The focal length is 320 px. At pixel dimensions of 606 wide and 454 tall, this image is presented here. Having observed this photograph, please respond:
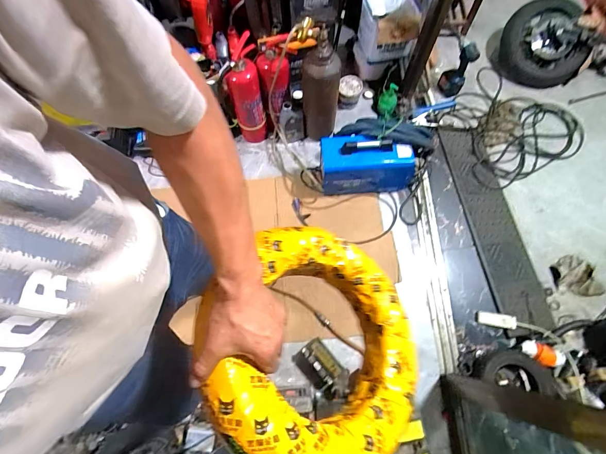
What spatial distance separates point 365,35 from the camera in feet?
4.753

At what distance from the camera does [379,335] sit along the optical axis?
591 millimetres

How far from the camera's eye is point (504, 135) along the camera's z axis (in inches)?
63.53

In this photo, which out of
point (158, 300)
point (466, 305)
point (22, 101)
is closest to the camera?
point (22, 101)

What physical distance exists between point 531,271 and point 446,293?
0.423 metres

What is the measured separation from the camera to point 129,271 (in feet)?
0.976

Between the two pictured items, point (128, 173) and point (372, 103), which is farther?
point (372, 103)

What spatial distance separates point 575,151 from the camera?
1.615 metres

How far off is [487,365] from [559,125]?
4.223ft

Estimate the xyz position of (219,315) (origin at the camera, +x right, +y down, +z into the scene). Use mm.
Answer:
(-102, 108, 395)

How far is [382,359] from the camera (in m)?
0.558

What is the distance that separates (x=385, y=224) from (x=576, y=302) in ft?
2.800

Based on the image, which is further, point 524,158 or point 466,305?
point 524,158

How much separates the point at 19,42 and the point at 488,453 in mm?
1488

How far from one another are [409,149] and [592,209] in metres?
0.983

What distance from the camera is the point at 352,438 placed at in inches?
17.90

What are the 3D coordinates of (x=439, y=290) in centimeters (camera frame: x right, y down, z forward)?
(56.5, 26.2, 134.1)

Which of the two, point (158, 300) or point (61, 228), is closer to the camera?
point (61, 228)

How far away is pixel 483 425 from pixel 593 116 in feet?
5.462

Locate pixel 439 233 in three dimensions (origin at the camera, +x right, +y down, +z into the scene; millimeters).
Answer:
(595, 28, 1414)

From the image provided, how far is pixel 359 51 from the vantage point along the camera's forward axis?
154.4cm

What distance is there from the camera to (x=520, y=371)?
117.4 cm

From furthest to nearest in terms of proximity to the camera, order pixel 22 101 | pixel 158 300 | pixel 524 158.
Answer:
pixel 524 158
pixel 158 300
pixel 22 101
